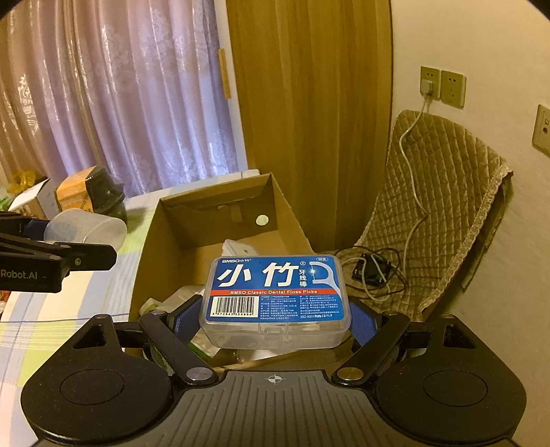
Quick one: is the floss box at (277, 299) under 15cm wide? True or false?
True
Which is more close to camera, the cardboard box at (148, 261) or the floss box at (277, 299)?
The floss box
How far do you reckon the floss box at (277, 299) is from the cardboard box at (148, 261) (cm)?
26.4cm
